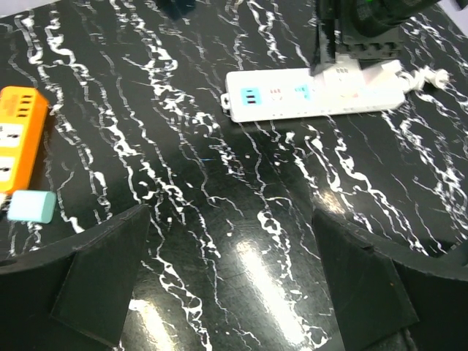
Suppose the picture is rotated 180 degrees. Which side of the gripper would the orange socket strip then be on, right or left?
right

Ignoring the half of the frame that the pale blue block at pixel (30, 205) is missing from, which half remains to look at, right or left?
left

